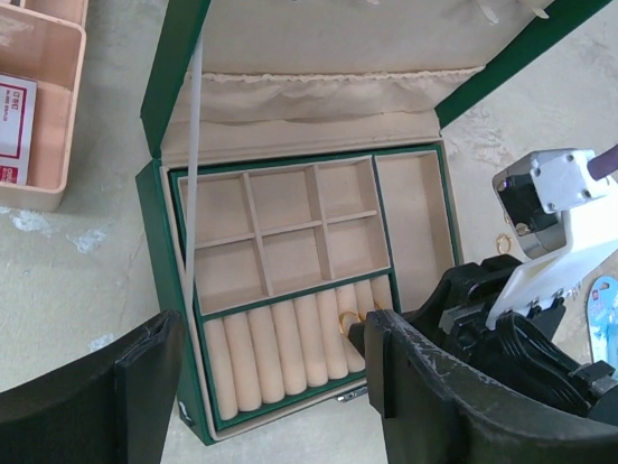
What lateral direction should the gripper take to retreat from the box at x=353, y=59? Answer: Left.
Would a 0.07 m advance along the gripper axis move the fingertips beyond the level of the box at x=353, y=59? Answer: No.
